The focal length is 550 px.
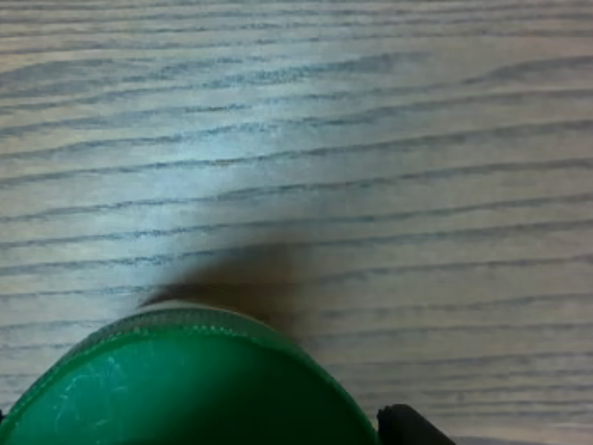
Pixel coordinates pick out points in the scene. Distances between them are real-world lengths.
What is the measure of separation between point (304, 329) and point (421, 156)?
67mm

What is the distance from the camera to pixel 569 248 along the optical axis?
0.619 feet

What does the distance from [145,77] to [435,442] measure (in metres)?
0.139

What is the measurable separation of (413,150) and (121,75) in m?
0.096

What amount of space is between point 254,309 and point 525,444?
0.096 meters

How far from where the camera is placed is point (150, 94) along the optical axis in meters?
0.174

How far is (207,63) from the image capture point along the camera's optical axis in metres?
0.176

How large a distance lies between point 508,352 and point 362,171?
7.4cm

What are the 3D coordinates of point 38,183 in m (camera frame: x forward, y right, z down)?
(0.171, -0.085, -0.013)

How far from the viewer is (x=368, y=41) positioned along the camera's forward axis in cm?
18.1

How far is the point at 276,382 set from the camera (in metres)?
0.076

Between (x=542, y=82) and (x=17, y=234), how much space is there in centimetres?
17.4

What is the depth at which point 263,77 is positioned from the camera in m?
0.178

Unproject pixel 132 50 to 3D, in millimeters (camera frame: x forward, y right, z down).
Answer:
(173, -53, -56)

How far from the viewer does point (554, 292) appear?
0.188m

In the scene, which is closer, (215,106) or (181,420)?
(181,420)

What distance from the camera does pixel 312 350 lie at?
0.593ft

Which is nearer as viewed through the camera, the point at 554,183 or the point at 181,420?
the point at 181,420

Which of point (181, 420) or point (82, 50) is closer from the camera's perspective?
point (181, 420)

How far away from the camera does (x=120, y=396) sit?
0.239 feet

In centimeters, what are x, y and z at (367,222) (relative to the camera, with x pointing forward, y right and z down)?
(18.2, 2.1, 0.0)
